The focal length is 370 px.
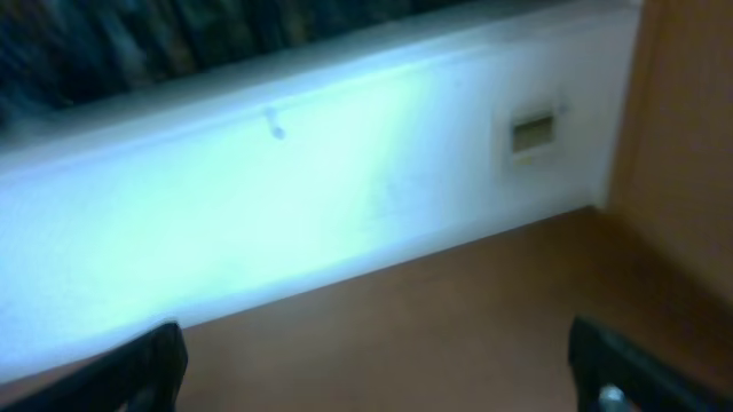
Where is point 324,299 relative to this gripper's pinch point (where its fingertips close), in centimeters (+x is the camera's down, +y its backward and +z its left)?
(14.2, -60.0, 7.2)

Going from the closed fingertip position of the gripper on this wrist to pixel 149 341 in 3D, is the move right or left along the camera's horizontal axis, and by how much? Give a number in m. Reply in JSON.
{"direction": "left", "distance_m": 0.046}

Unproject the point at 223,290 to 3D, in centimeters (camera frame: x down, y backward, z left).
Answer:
(16.0, -69.3, 26.1)

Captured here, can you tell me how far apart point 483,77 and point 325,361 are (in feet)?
1.673

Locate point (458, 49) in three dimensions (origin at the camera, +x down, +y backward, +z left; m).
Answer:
(-0.223, -0.532, -0.137)

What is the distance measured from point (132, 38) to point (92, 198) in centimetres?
23.4

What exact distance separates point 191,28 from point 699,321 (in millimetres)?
823

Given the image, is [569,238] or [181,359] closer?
[181,359]

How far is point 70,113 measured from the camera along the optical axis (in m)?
0.508

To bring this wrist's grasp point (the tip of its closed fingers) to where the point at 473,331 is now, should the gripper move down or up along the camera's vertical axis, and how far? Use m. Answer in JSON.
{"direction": "down", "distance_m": 0.168}

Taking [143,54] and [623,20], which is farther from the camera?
[623,20]

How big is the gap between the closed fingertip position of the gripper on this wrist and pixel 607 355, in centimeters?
5.5

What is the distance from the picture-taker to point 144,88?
1.681 feet

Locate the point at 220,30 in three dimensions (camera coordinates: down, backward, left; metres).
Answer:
(-0.232, -0.491, 0.190)

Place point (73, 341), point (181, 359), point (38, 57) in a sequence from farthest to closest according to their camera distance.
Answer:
1. point (73, 341)
2. point (38, 57)
3. point (181, 359)

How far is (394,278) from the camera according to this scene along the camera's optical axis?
70.6 cm

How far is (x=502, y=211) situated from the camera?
74.8 centimetres

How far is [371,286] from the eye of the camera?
2.297 ft

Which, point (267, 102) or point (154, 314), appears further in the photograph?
point (154, 314)

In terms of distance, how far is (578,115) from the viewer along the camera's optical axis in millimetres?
650

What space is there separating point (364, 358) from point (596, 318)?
14.39 inches

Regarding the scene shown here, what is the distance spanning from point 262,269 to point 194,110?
312 millimetres

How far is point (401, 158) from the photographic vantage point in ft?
2.032

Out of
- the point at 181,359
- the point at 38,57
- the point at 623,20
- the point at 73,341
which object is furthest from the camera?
the point at 73,341

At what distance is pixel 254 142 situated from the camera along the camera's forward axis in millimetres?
543

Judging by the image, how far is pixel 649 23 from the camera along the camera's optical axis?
0.557 metres

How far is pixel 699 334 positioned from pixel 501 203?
1.146 feet
